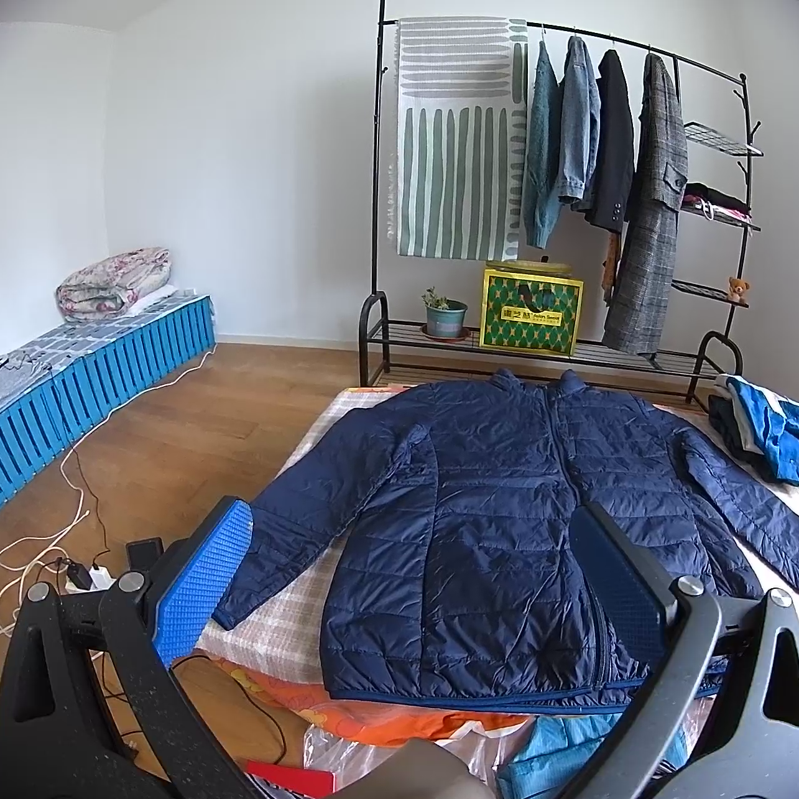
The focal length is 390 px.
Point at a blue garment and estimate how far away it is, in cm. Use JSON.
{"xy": [462, 599], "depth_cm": 38.4}
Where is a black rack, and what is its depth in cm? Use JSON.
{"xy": [676, 366], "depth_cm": 133.6}
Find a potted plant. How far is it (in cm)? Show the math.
Pixel: (444, 315)
Endpoints: (444, 296), (444, 338)
Size in pixels = 338 - 296 = 42 px
True size ≈ 15.2 cm
Depth = focal length · true size / size in pixels = 390 · 15.2 / 42 = 141.1 cm
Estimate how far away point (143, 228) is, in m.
1.821
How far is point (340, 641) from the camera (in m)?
0.346
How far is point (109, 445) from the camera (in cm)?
117.5
